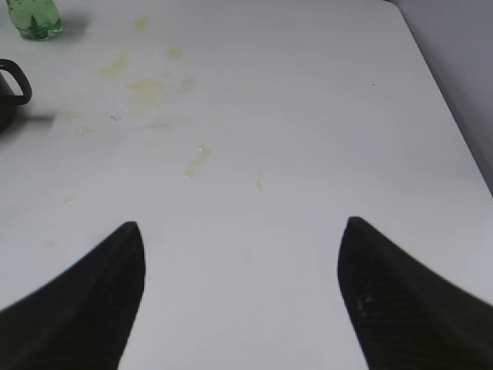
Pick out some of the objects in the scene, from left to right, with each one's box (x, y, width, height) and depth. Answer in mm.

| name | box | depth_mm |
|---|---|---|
| black mug | [0, 59, 32, 73] | 402 |
| green glass bottle | [7, 0, 55, 41] | 508 |

